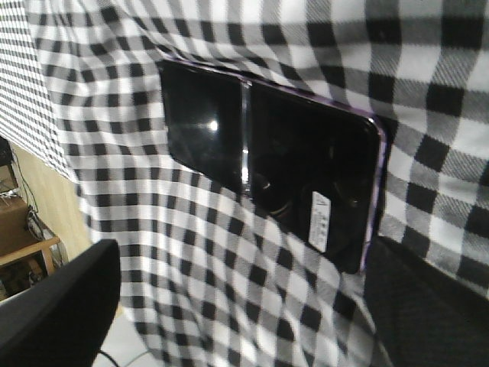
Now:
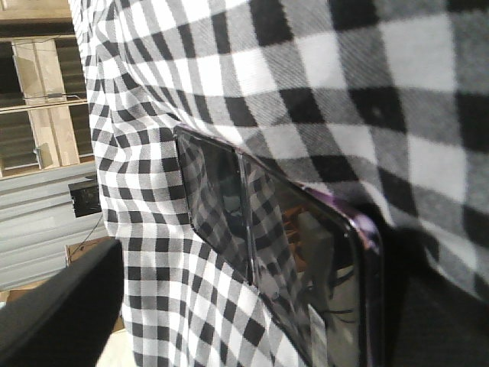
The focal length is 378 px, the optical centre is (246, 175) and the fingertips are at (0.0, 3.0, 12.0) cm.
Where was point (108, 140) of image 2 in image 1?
[66, 75]
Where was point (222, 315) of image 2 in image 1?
[205, 220]
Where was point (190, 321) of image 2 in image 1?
[170, 232]
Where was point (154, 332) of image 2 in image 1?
[126, 251]
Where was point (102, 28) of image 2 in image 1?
out of view
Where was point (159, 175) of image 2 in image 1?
[128, 108]
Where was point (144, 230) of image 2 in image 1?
[111, 161]
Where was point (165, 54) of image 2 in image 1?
out of view
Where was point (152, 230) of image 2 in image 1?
[118, 161]
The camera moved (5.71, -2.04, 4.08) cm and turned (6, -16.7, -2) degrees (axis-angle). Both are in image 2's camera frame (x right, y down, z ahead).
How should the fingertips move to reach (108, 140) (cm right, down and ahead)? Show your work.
In image 1: (66, 75)
Lens distortion: small
With the camera's turn undone = (66, 75) rotated by (-6, 16.7, 2) degrees = (193, 119)
Parallax in x = 193 − 108 = 85 px
Pixels from centre = 193 − 246 = -53 px
Depth = (focal length × move right − pixels from centre × move ahead) ÷ parallax = (378 × 5.71 − (-53) × 4.08) ÷ 85 = (2158.38 − (-216.24)) ÷ 85 = 2374.62 ÷ 85 = 27.9 cm
Right of the camera = (x − centre x) × depth ÷ focal length = (108 − 246) × 27.9 ÷ 378 = -10.2 cm
Down from the camera = (y − centre y) × depth ÷ focal length = (140 − 175) × 27.9 ÷ 378 = -2.6 cm
From the fingertips = (right, down, depth) − fingertips = (-10.2, -2.6, 27.9) − (0.0, 3.0, 12.0) = (-10.2, -5.6, 15.9) cm
If I closed now, would that point be between the fingertips? no
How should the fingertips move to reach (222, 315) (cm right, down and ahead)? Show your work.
In image 1: (205, 220)
Lens distortion: small
With the camera's turn undone = (205, 220) rotated by (-6, 16.7, 2) degrees = (314, 262)
Parallax in x = 314 − 222 = 92 px
Pixels from centre = 314 − 246 = 68 px
Depth = (focal length × move right − pixels from centre × move ahead) ÷ parallax = (378 × 5.71 − 68 × 4.08) ÷ 92 = (2158.38 − 277.44) ÷ 92 = 1880.94 ÷ 92 = 20.4 cm
Right of the camera = (x − centre x) × depth ÷ focal length = (222 − 246) × 20.4 ÷ 378 = -1.3 cm
Down from the camera = (y − centre y) × depth ÷ focal length = (315 − 175) × 20.4 ÷ 378 = 7.6 cm
From the fingertips = (right, down, depth) − fingertips = (-1.3, 7.6, 20.4) − (0.0, 3.0, 12.0) = (-1.3, 4.6, 8.4) cm
If I closed now, would that point be between the fingertips? no
